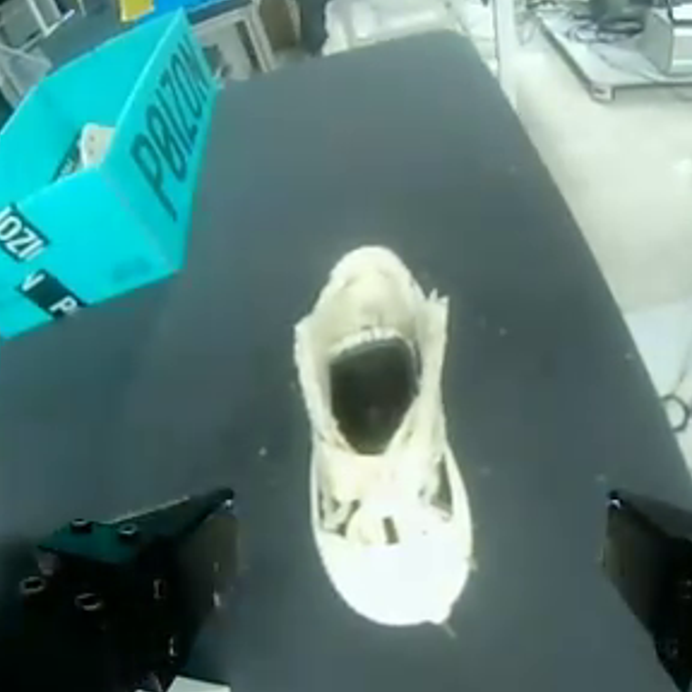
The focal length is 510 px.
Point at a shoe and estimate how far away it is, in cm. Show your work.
Position in the image: (385, 481)
Opposite edges: (313, 444), (445, 431)
Span in the image = sqrt((445 - 313)^2 + (444 - 431)^2) = 133 px
Actual span ≈ 7.3 cm
Depth = focal length * actual span / span in the image = 510 * 7.3 / 133 = 28.0 cm
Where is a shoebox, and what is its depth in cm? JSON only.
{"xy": [54, 234], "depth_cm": 39.1}
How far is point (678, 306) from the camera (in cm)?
111.1
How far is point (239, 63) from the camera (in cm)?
161.1
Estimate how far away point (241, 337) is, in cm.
42.7
